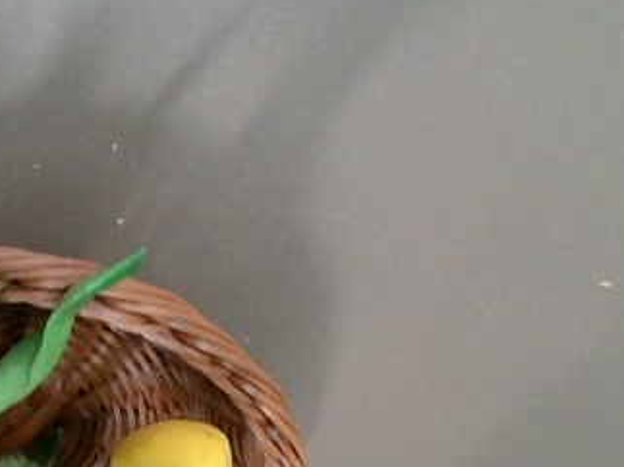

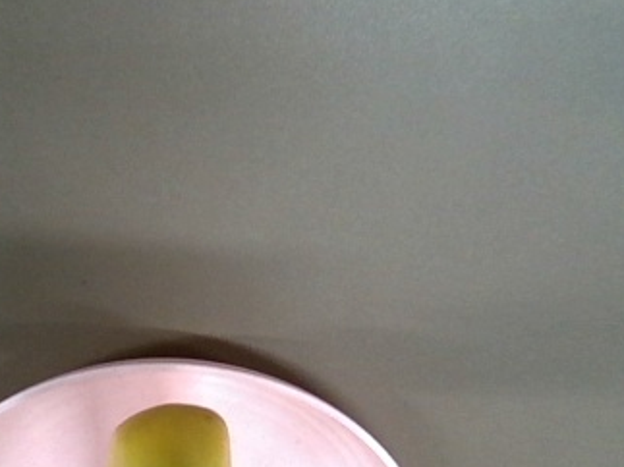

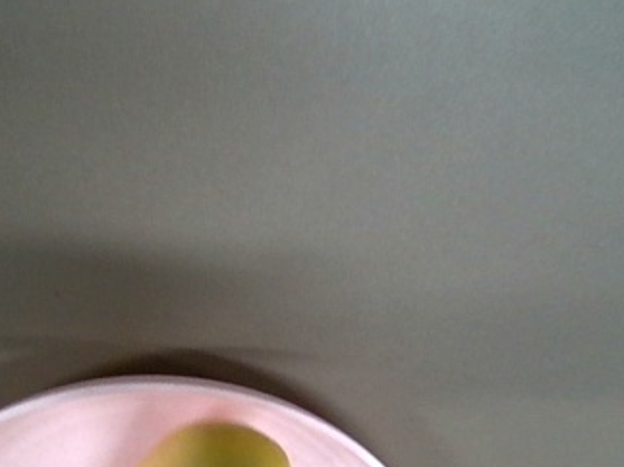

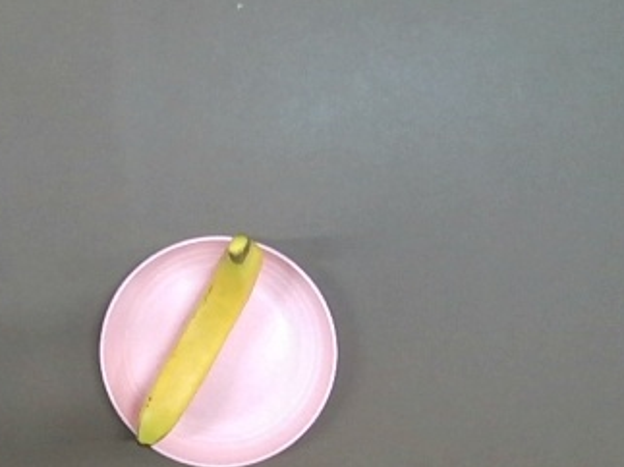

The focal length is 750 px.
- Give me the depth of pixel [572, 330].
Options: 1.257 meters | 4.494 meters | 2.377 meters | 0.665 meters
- 0.665 meters
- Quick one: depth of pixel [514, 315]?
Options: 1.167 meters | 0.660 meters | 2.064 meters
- 0.660 meters
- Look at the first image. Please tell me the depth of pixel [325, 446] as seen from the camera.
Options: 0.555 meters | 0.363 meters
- 0.363 meters
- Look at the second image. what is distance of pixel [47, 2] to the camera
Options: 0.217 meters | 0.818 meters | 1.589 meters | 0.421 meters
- 0.217 meters
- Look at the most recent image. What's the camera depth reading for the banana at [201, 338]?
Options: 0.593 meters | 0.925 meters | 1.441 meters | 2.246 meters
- 0.593 meters
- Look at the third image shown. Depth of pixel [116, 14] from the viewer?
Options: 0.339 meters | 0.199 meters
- 0.199 meters
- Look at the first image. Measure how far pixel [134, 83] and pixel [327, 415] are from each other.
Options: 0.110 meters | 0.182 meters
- 0.182 meters
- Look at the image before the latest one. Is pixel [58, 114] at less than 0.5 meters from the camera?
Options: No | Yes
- Yes
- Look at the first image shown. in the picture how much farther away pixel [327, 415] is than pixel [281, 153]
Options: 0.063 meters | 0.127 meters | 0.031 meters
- 0.063 meters
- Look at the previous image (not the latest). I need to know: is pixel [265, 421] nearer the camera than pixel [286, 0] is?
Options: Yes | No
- No
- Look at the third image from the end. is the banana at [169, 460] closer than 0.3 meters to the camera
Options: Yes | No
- Yes
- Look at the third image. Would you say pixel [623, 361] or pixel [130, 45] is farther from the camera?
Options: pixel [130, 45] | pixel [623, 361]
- pixel [623, 361]
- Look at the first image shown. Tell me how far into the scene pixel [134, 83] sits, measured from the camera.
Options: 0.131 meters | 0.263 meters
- 0.263 meters
